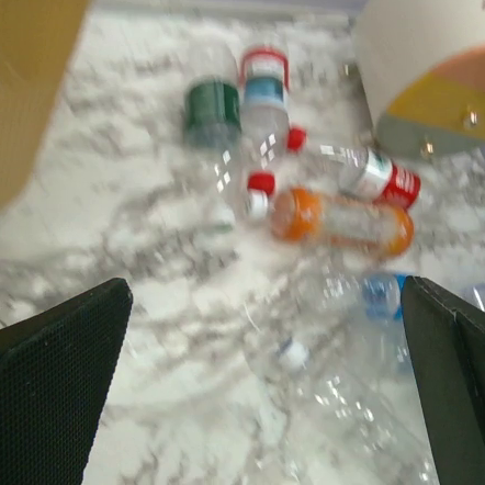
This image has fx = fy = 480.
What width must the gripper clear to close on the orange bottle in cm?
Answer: 5.5
